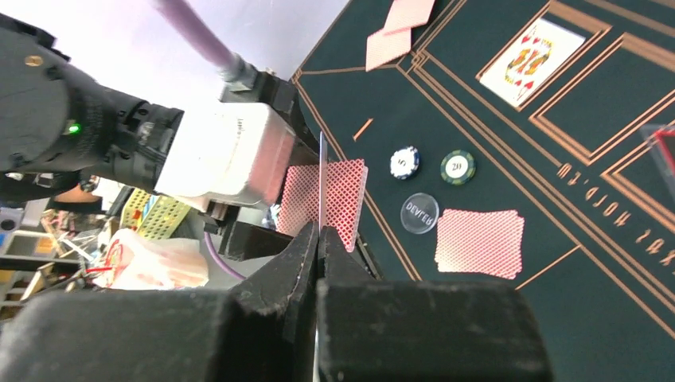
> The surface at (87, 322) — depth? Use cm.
3.2
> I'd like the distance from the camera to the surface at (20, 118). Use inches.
5.2
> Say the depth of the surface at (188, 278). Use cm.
69.3
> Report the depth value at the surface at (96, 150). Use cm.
17.2
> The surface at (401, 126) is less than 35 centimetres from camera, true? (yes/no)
no
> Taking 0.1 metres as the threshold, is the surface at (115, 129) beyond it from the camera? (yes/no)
yes
